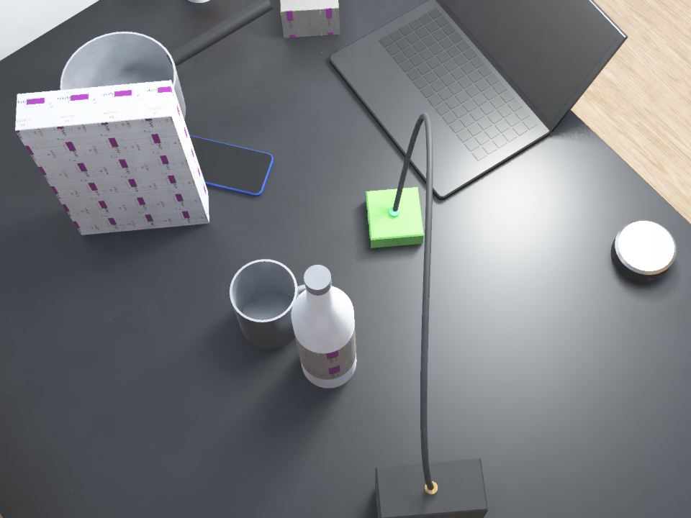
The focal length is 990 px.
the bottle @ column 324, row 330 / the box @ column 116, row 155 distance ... 0.36 m.
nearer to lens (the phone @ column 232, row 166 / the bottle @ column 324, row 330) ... The bottle.
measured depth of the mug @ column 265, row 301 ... 1.40 m.
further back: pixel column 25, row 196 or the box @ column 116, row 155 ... Pixel column 25, row 196.
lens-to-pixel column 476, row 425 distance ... 1.32 m.
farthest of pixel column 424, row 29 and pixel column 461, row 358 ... Pixel column 424, row 29.
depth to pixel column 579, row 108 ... 2.61 m.
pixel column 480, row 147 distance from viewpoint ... 1.48 m.
